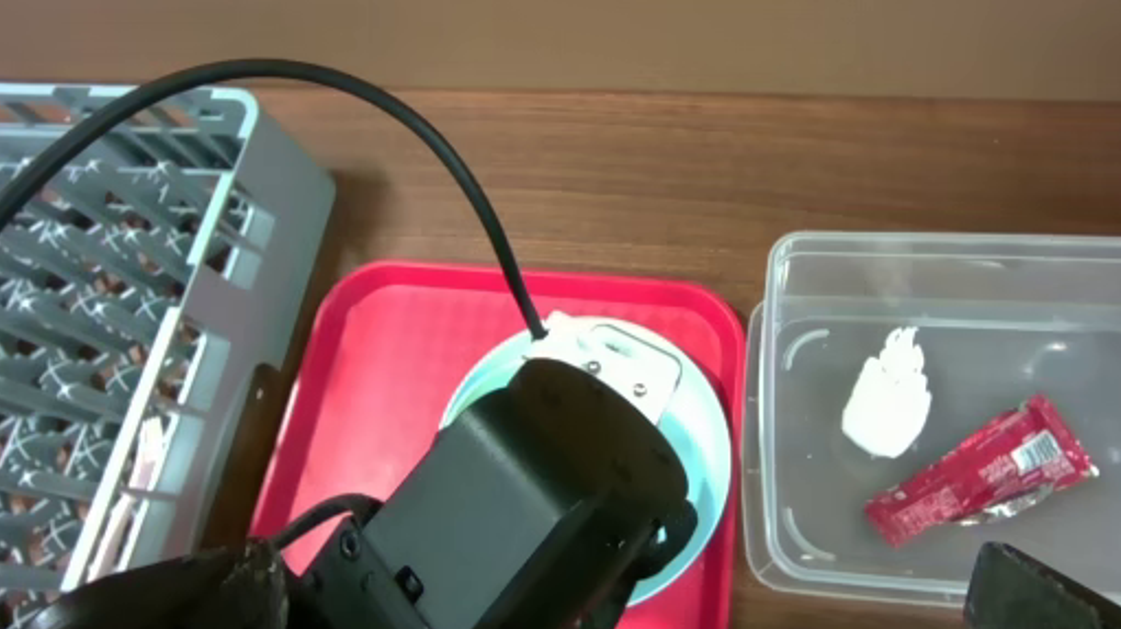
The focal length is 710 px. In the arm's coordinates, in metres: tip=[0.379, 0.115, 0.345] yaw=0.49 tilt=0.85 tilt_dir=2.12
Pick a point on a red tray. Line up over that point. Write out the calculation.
Red tray: pixel (415, 318)
Where the gripper would land: (666, 620)
Offset right in the picture ≈ -0.176 m
Offset up in the picture ≈ 0.198 m
Picture right, in the arm's axes = (cos(yaw), sin(yaw)) = (cos(0.49), sin(0.49)) = (0.882, 0.471)
Picture up, in the arm's axes = (-sin(yaw), cos(yaw)) = (-0.471, 0.882)
Move = offset right · picture right + offset up · picture up = -0.176 · (0.882, 0.471) + 0.198 · (-0.471, 0.882) = (-0.248, 0.092) m
Goal = tip + move = (0.379, 0.115) + (-0.248, 0.092) = (0.131, 0.207) m
Length of the move = √((-0.248)² + 0.092²) = 0.265 m
Lined up already (within 0.02 m)? 0.265 ≥ 0.02, so no
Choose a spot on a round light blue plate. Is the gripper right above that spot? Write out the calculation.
Round light blue plate: pixel (692, 426)
Where the gripper would land: (666, 620)
Offset right in the picture ≈ 0.018 m
Offset up in the picture ≈ 0.113 m
Picture right, in the arm's axes = (cos(yaw), sin(yaw)) = (cos(0.49), sin(0.49)) = (0.882, 0.471)
Picture up, in the arm's axes = (-sin(yaw), cos(yaw)) = (-0.471, 0.882)
Move = offset right · picture right + offset up · picture up = 0.018 · (0.882, 0.471) + 0.113 · (-0.471, 0.882) = (-0.037, 0.108) m
Goal = tip + move = (0.379, 0.115) + (-0.037, 0.108) = (0.342, 0.223) m
Length of the move = √((-0.037)² + 0.108²) = 0.114 m
Lined up (within 0.02 m)? 0.114 ≥ 0.02, so no
